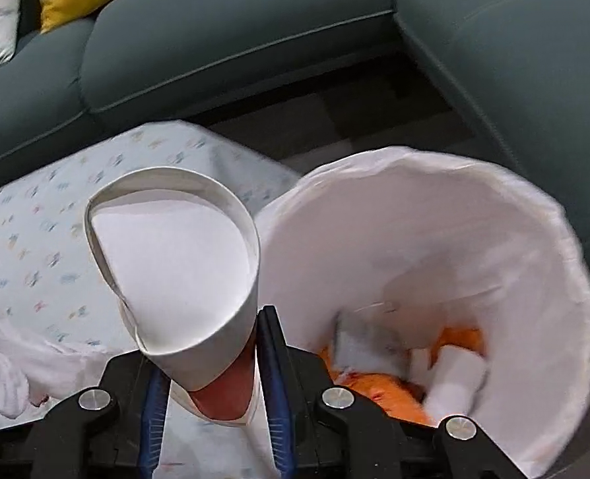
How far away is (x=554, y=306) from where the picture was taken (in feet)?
0.829

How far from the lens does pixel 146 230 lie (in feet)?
0.300

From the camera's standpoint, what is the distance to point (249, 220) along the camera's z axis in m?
0.095

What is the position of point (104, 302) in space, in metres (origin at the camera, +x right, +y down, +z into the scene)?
(-0.156, 0.054, 0.310)

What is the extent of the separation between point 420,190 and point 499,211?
67 millimetres

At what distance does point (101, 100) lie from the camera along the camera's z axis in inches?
28.75

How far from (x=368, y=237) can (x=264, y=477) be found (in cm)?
21.8

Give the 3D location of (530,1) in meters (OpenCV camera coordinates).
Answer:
(0.412, -0.374, 0.508)

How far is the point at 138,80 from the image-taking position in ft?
2.363

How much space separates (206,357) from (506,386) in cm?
32.8

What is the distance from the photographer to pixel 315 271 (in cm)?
35.2

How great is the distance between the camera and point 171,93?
75.7 cm

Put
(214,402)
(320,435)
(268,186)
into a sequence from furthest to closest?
(268,186), (214,402), (320,435)

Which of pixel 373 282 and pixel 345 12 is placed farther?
pixel 345 12

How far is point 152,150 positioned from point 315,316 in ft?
0.788

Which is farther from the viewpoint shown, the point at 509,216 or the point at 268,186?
the point at 268,186

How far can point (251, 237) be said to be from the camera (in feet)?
0.306

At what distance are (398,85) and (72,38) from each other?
87.1 cm

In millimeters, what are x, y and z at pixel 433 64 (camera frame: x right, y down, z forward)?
(253, -296, 641)

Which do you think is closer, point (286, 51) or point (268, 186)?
point (268, 186)

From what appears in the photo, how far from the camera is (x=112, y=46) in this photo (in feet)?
2.371

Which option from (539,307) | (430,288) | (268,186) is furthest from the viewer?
(268,186)

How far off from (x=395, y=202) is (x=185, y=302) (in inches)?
10.61
